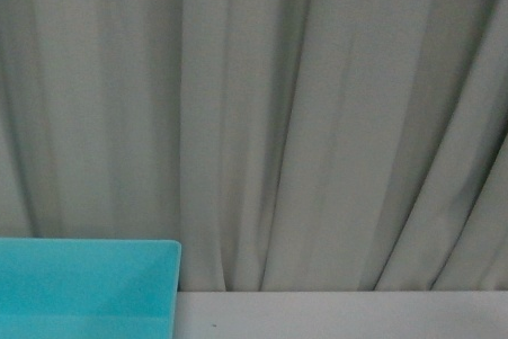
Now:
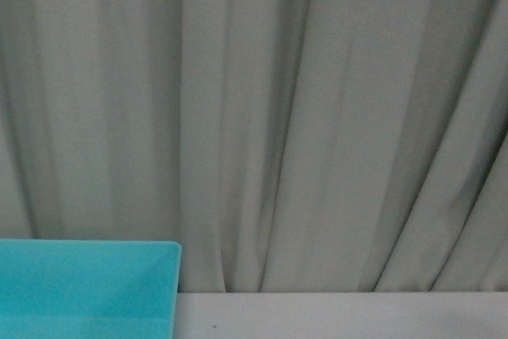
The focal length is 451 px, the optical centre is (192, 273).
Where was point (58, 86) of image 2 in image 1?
[57, 84]
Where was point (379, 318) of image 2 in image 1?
[379, 317]
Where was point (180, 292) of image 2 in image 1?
[180, 291]
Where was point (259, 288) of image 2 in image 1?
[259, 287]
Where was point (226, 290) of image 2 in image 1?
[227, 288]
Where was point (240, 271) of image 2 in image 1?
[240, 270]
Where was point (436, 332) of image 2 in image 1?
[436, 332]
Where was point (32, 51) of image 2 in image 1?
[31, 49]
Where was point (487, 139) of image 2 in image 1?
[487, 138]
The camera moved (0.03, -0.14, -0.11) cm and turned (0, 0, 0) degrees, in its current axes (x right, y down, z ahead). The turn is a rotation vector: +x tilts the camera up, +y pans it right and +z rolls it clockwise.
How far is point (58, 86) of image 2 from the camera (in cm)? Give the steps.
In image 1: (57, 84)
Lens distortion: small
Without the rotation = (57, 84) rotated by (0, 0, 0) degrees = (57, 84)
Shift in y = 84 − 86 = -2 px, too small to triangulate
Estimated depth ≈ 43.6 cm
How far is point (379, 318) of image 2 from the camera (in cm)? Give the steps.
In image 1: (379, 317)
Lens distortion: small
Without the rotation = (379, 317) rotated by (0, 0, 0) degrees = (379, 317)
Shift in y = 317 − 318 = -1 px, too small to triangulate
Estimated depth ≈ 56.1 cm
